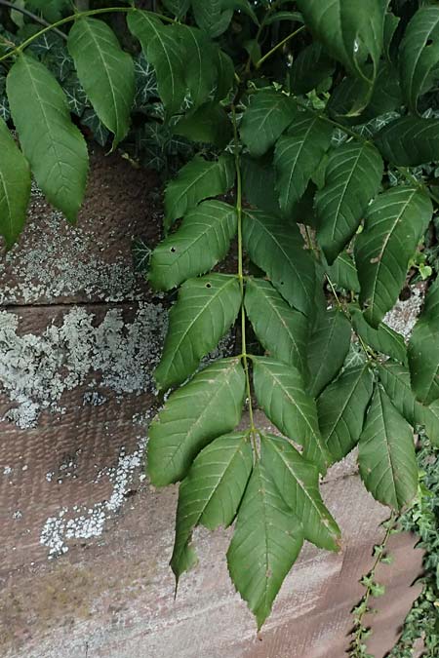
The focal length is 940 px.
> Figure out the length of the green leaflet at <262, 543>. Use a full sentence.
Measured end to end, the green leaflet at <262, 543> is approximately 90 millimetres.
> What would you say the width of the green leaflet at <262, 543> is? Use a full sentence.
From the image, the width of the green leaflet at <262, 543> is estimated at 39 millimetres.
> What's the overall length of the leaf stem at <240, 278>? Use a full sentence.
Measured along its longest side, the leaf stem at <240, 278> is about 216 millimetres.
